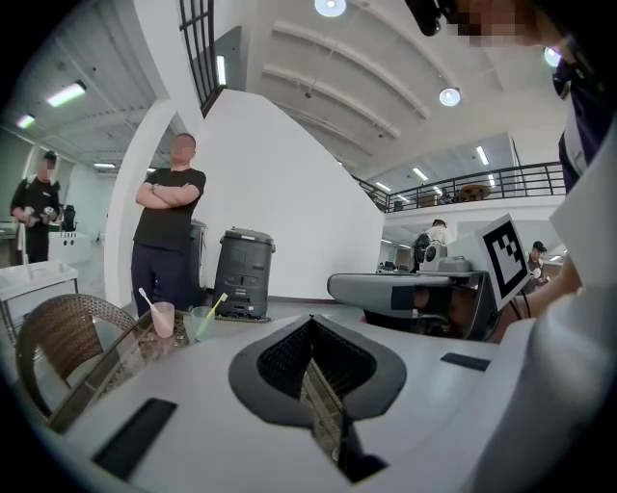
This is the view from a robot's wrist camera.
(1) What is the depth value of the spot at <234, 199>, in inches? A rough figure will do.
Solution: It's roughly 73 in from the lens.
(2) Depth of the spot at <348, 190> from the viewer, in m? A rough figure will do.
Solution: Roughly 2.59 m from the viewpoint.
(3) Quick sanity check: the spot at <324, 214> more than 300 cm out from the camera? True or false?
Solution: False.
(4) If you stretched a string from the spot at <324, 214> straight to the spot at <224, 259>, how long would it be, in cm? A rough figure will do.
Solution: My estimate is 168 cm.
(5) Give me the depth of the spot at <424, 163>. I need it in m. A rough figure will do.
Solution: About 4.13 m from the camera.
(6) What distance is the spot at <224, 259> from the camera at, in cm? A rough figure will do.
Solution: Roughly 130 cm from the viewpoint.
